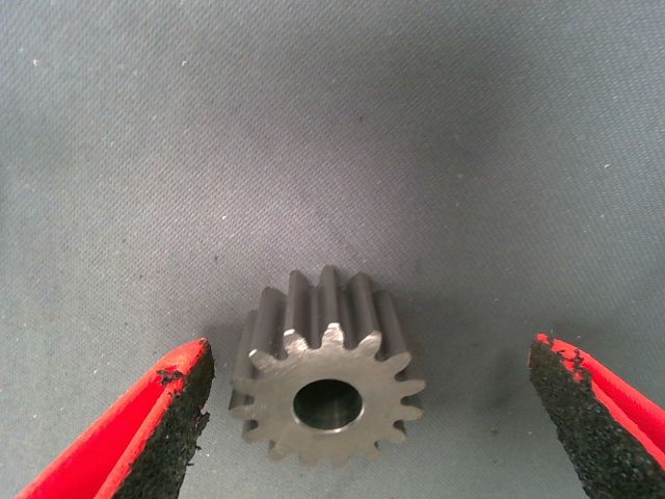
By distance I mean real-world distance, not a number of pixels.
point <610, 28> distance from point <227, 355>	120 millimeters
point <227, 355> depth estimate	112 millimeters
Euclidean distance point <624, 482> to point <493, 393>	57 millimeters
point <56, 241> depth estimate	95 millimeters
